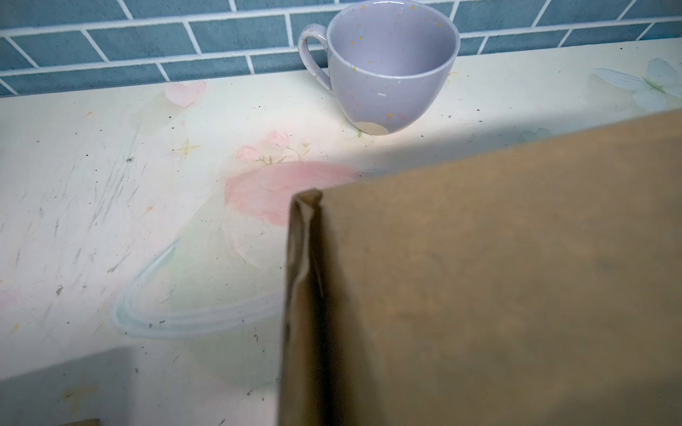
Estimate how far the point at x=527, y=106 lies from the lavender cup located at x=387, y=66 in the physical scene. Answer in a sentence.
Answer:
It comes to 17.5 cm.
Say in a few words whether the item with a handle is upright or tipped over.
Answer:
Standing upright
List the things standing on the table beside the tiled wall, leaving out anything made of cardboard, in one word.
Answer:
Mug
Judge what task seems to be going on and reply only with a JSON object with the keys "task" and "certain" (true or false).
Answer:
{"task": "handling a cardboard box on a table", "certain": false}
